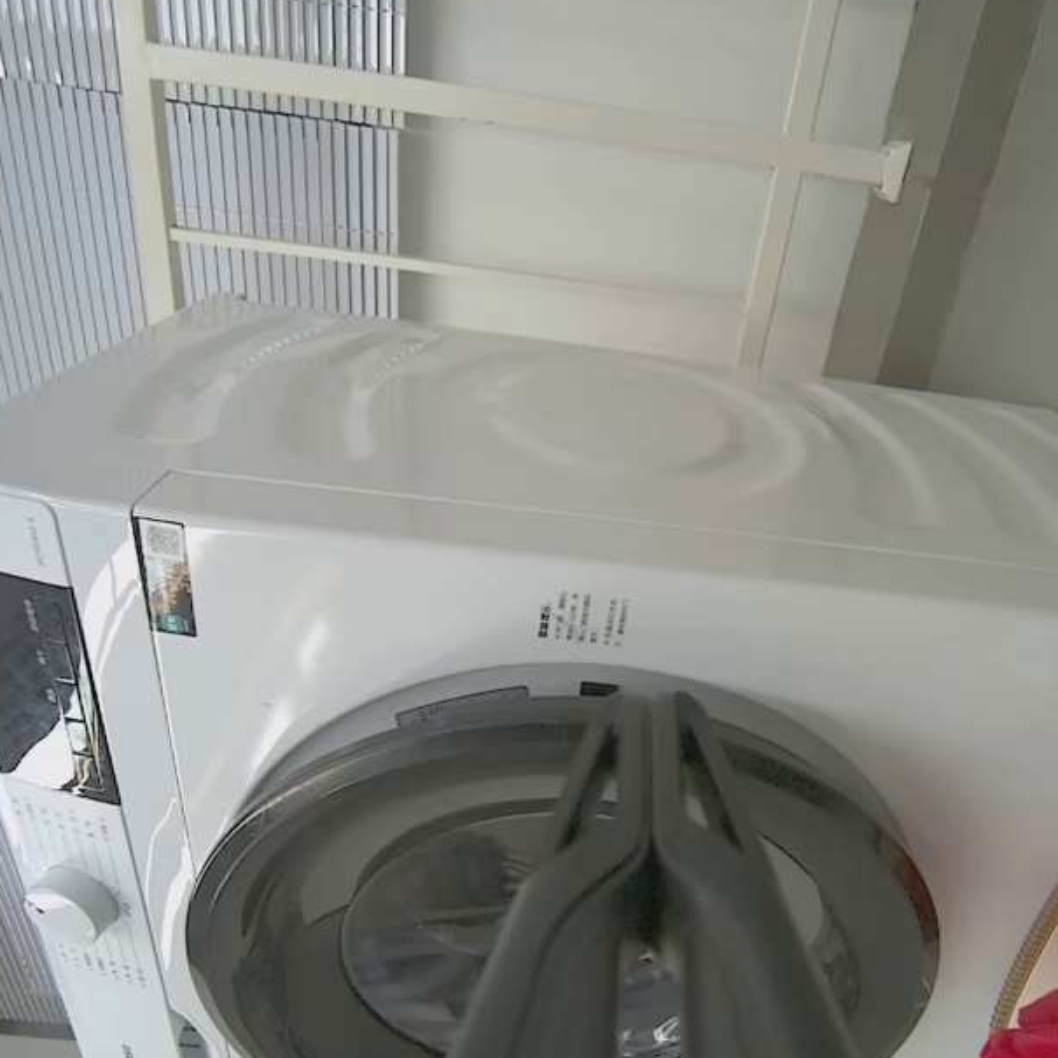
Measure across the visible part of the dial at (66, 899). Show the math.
True span ≈ 5.8 cm
Endpoints: (43, 872), (98, 936)
Span in pixels = sqrt((98 - 43)^2 + (936 - 872)^2) = 84 px
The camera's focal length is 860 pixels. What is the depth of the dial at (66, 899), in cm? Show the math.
Distance = focal length * true span / span in pixels = 860 * 5.8 / 84 = 59.4 cm
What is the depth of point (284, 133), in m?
1.285
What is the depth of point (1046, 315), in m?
0.957
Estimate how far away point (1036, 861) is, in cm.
57.8
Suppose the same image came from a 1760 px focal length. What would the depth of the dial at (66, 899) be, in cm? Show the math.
Distance = focal length * true span / span in pixels = 1760 * 5.8 / 84 = 121.5 cm
